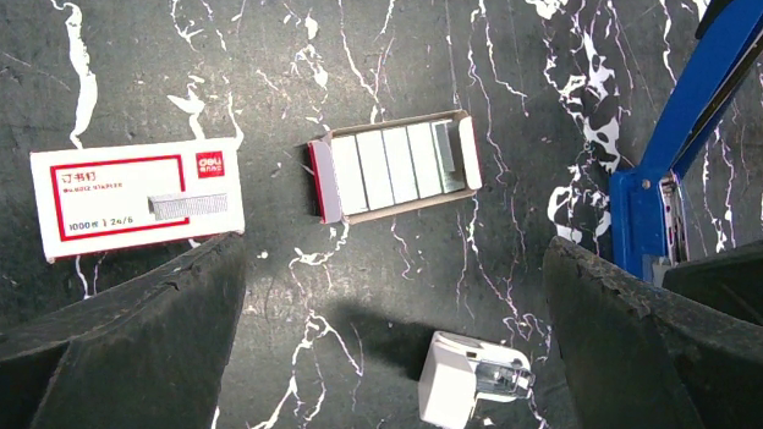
1. Could you work out the distance between the red-and-white box at (137,198) and the staples at (394,165)?
4.3 inches
2. Give me the range from the camera to the staples.
9.7 inches
3. How wide is the red-and-white box where the fingers would close on it?
1.4 inches
